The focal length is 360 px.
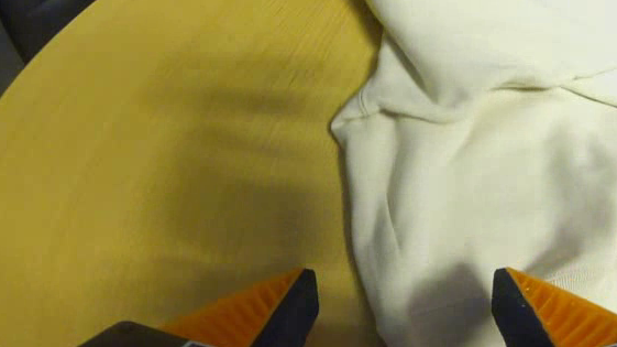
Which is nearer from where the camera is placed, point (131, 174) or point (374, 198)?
point (374, 198)

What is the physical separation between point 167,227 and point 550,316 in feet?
0.65

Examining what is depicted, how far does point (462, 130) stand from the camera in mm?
192

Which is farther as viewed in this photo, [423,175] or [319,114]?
[319,114]

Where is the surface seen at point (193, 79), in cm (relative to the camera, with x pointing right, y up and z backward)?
(-9.2, 7.6, -25.4)

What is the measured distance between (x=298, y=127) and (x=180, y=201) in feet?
0.30

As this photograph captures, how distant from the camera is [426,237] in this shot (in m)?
0.17

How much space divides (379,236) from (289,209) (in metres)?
0.05

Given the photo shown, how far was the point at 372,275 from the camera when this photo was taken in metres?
0.17

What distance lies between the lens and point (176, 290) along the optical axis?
0.599 feet

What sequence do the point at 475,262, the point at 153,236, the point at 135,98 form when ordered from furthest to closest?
1. the point at 135,98
2. the point at 153,236
3. the point at 475,262

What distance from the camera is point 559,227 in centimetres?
15.7

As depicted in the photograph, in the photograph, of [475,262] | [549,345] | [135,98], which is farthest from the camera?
[135,98]

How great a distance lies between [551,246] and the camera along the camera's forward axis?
15.3cm

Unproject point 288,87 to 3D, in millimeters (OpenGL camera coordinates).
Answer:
(-15, 66, -239)

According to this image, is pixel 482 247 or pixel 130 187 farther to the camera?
pixel 130 187

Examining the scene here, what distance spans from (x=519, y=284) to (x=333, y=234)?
0.10 metres

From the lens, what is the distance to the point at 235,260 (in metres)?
0.19

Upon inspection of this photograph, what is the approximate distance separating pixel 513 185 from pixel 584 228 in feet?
0.17

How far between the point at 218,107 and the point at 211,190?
6.8 cm

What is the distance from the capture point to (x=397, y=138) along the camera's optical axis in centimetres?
19.8

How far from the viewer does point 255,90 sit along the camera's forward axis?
0.789 ft

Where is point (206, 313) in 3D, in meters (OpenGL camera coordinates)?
(-0.040, -0.057, -0.116)
